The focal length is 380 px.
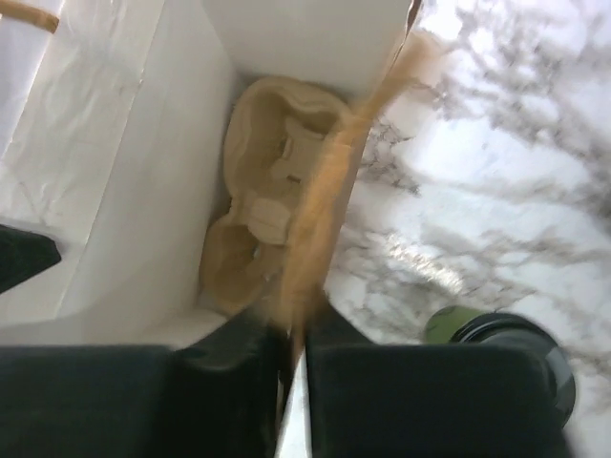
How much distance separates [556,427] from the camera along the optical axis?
30 mm

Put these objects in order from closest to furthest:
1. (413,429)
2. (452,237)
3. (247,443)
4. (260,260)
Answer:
(413,429), (247,443), (260,260), (452,237)

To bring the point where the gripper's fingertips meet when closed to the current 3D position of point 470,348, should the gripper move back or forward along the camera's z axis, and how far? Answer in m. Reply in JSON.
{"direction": "back", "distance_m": 0.115}

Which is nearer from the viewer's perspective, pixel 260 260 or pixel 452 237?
pixel 260 260

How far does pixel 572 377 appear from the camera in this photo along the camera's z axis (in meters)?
0.247

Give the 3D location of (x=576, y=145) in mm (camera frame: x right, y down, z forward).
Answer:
(267, -85, 368)

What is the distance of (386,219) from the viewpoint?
37.6cm

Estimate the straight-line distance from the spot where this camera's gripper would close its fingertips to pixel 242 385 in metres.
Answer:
0.094

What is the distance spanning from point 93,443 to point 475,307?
1.294 ft

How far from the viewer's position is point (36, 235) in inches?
5.73

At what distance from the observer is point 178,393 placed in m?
0.038

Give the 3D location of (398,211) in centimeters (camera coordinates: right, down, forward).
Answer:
(9.0, -2.0, 37.5)

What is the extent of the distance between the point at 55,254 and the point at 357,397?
0.161 metres

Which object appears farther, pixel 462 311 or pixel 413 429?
pixel 462 311

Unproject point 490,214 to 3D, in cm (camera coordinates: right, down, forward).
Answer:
(18.2, -1.7, 37.2)

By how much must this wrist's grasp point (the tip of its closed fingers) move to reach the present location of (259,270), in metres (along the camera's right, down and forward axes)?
(-0.037, 0.015, 0.180)

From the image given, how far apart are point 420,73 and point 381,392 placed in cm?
39.8

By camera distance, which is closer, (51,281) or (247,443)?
(247,443)

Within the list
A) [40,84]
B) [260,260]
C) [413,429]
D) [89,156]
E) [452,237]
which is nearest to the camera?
[413,429]

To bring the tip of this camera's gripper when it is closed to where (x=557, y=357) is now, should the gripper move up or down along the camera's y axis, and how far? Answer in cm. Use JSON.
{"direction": "down", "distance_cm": 6.5}

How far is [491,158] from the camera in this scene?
1.219 ft

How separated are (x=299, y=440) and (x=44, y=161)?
1.143ft

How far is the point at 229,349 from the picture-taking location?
7.6cm

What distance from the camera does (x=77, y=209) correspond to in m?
0.164

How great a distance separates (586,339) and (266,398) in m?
0.410

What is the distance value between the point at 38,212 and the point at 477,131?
36.8 centimetres

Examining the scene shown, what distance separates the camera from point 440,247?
1.225 ft
